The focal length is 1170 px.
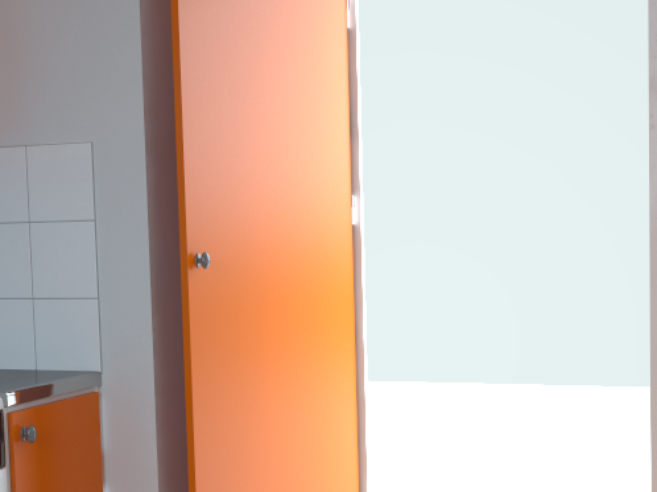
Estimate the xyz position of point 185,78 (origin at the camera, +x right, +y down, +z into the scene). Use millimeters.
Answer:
(-328, -383, 2733)

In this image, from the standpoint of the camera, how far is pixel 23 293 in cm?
291

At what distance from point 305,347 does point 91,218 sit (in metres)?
0.73

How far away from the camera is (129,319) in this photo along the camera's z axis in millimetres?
2801

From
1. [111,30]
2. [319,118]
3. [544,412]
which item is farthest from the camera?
[544,412]

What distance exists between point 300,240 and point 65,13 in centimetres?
85

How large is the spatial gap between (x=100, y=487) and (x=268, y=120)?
1.02m

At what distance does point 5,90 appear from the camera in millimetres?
2915

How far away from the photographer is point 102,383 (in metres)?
2.83

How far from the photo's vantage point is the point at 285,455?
3.11m

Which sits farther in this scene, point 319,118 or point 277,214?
point 319,118

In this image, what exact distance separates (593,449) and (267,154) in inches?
370

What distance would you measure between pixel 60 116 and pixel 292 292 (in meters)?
0.76

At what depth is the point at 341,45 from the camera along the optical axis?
3.46 metres

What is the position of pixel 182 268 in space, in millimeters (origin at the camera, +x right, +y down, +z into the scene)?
(-337, 53, 2727)

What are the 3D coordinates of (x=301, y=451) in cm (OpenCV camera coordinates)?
(-7, 57, 319)

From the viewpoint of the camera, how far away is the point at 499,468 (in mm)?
10877

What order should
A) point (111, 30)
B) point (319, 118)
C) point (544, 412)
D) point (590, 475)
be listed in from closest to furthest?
point (111, 30), point (319, 118), point (590, 475), point (544, 412)

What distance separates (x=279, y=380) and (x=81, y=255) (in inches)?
24.5

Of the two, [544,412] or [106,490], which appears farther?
[544,412]

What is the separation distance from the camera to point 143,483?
2799 mm

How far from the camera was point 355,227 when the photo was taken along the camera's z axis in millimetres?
3526
